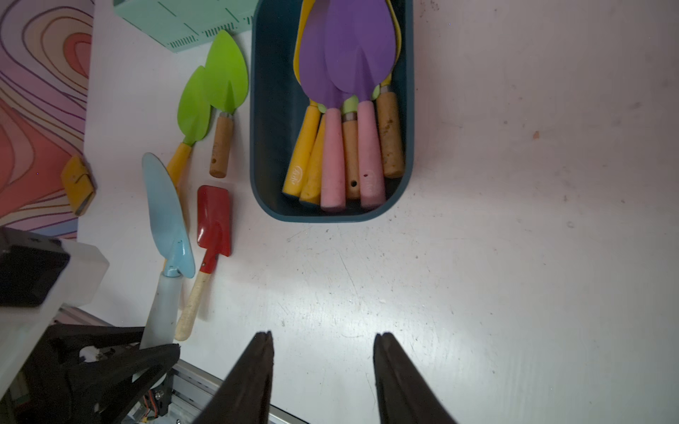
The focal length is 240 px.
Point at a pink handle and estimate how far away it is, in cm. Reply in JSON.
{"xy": [371, 177], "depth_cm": 23.3}
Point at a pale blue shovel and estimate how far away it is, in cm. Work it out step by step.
Location: (168, 230)
Edges: (166, 343), (169, 176)
Span in the image = sqrt((169 - 166)**2 + (343 - 176)**2) = 167 px
Physical span ~ 14.1 cm
Distance = focal length * physical span / span in the image = 240 * 14.1 / 167 = 20.3 cm
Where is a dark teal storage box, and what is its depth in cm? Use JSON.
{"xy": [279, 102], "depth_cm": 29.1}
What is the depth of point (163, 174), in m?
0.191
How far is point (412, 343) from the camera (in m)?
0.247
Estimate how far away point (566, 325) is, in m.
0.202
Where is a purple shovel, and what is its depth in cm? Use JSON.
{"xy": [359, 24], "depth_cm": 23.3}
